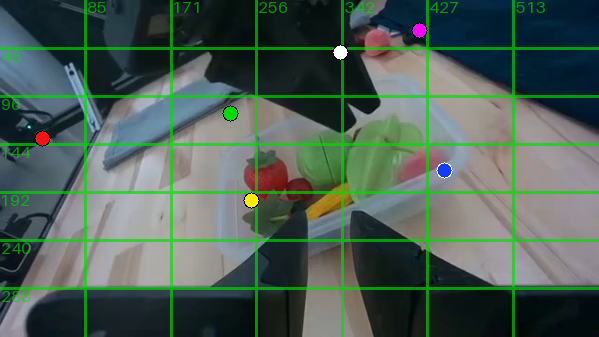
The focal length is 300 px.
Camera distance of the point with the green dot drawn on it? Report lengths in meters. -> 0.432
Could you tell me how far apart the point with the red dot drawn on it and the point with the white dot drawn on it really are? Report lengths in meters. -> 0.826
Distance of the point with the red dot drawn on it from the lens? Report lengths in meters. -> 0.711
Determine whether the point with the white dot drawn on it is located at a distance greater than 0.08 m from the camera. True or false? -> True
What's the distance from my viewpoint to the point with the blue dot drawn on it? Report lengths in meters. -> 0.175
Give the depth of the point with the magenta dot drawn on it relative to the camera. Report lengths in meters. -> 0.367
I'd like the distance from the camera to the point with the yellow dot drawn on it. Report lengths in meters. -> 0.249
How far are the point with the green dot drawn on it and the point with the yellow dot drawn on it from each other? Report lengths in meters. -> 0.218
